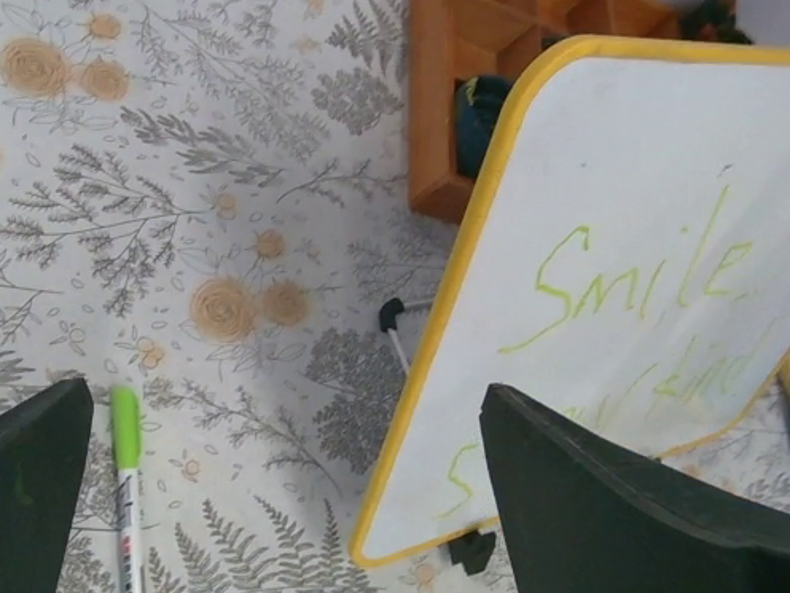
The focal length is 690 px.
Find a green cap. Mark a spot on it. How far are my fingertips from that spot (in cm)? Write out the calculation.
Where the fingertips would meet: at (289, 398), depth ≈ 14.9 cm
Green cap: at (120, 399), depth ≈ 35.9 cm
Ahead = object depth - fingertip depth = 35.9 - 14.9 = 21.0 cm
Right of the fingertips ≈ -9.2 cm
Down from the fingertips ≈ 2.7 cm
Distance = √(ahead² + right² + down²) = √(21.0² + (-9.2)² + 2.7²) = 23.1 cm
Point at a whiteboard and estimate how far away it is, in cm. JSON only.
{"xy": [701, 176], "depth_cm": 28.6}
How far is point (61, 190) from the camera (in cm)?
38.7
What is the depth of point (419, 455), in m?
0.319
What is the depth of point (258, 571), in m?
0.369
